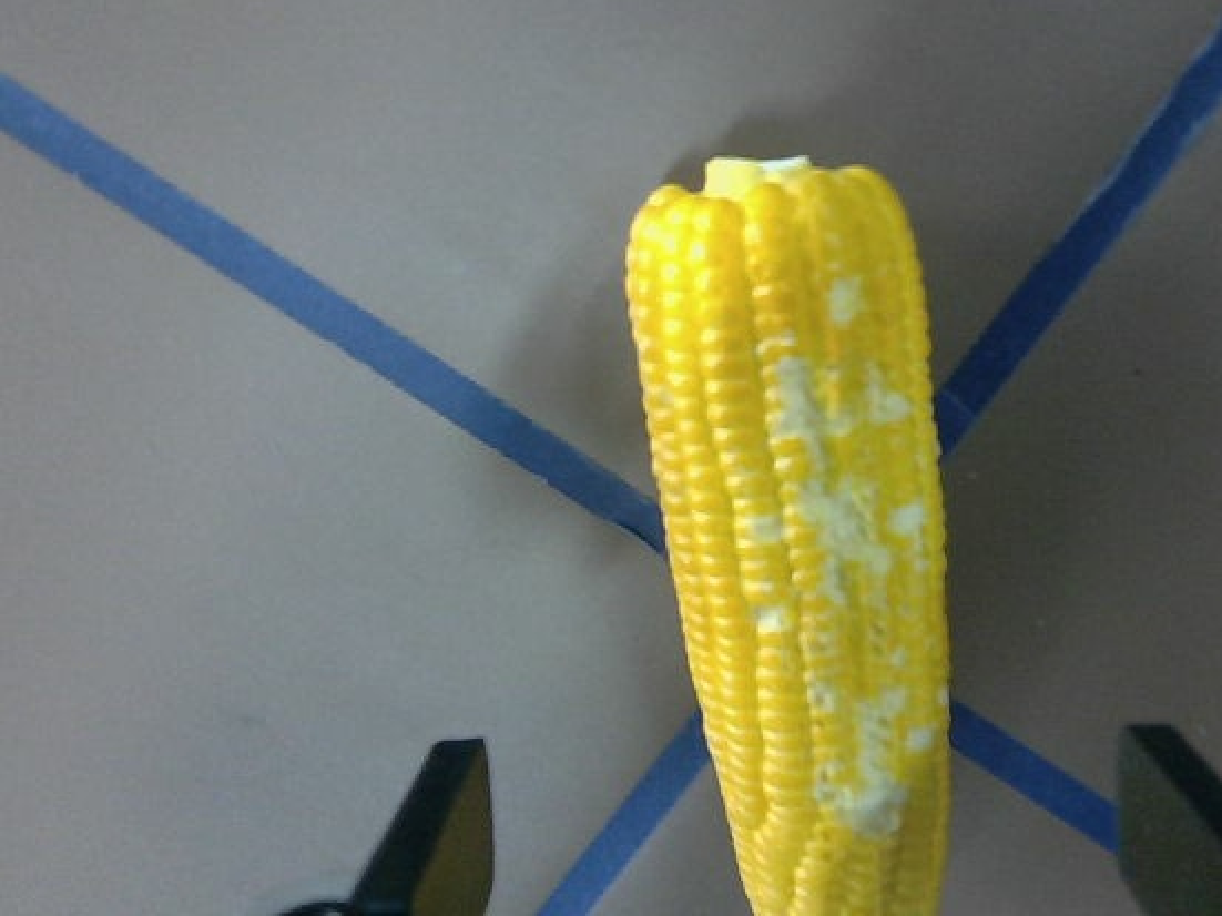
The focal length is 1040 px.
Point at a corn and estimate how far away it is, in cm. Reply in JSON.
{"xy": [770, 282], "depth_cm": 16.7}
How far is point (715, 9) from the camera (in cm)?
20.3
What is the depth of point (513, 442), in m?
0.222
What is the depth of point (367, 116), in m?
0.207
